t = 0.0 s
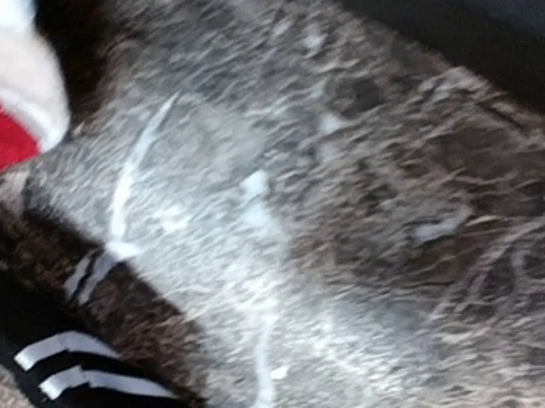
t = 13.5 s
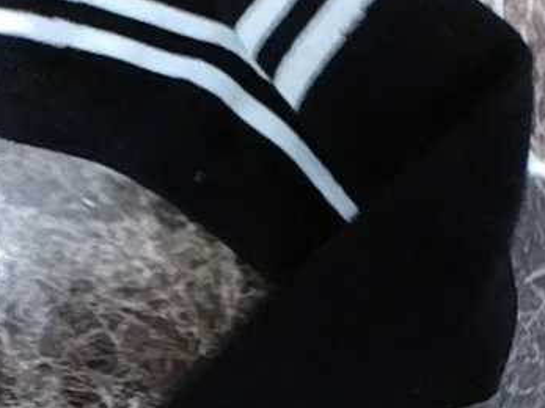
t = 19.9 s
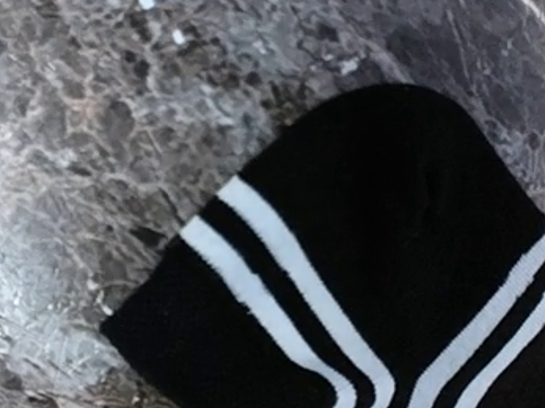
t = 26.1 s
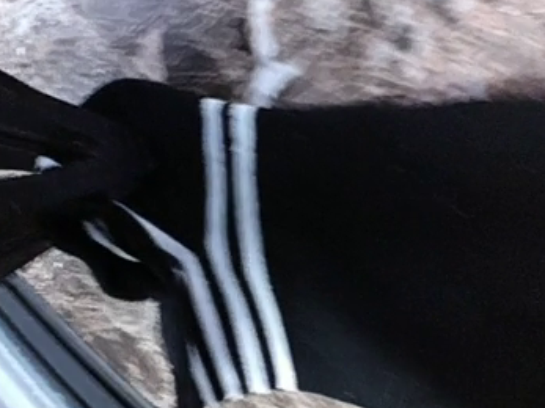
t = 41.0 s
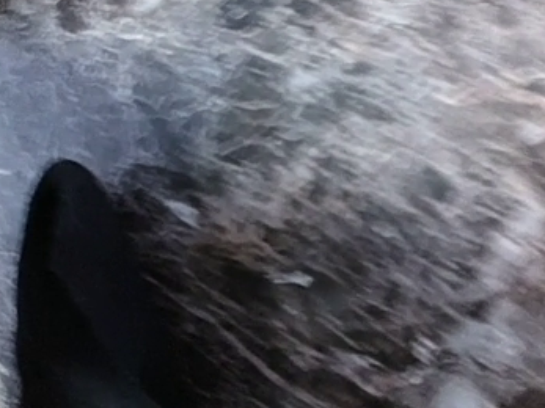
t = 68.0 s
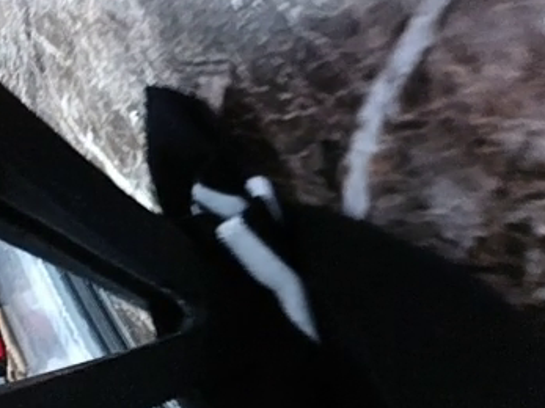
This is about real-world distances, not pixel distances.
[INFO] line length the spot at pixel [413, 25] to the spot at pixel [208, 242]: 5.3 cm
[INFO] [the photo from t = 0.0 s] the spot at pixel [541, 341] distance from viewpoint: 13.1 cm
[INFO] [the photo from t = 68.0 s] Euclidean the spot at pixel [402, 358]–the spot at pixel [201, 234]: 4.2 cm
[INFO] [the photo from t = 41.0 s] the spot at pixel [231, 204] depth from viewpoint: 11.1 cm
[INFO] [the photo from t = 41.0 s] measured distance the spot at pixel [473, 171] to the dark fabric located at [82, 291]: 9.2 cm
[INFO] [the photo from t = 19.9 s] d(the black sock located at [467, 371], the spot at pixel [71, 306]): 7.4 cm
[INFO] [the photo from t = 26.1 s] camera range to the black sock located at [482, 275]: 9.8 cm
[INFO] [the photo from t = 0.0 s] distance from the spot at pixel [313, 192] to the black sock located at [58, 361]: 8.0 cm
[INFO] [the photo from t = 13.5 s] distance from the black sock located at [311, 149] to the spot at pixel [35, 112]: 5.3 cm
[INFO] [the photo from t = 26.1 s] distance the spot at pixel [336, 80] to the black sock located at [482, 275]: 5.0 cm
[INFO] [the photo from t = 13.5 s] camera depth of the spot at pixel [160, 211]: 10.2 cm
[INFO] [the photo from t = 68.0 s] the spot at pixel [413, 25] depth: 6.4 cm
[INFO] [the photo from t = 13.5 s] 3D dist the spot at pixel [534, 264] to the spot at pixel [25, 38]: 12.2 cm
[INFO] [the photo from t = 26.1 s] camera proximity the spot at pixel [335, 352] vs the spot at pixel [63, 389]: The spot at pixel [335, 352]
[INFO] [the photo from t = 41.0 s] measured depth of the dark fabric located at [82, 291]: 12.3 cm
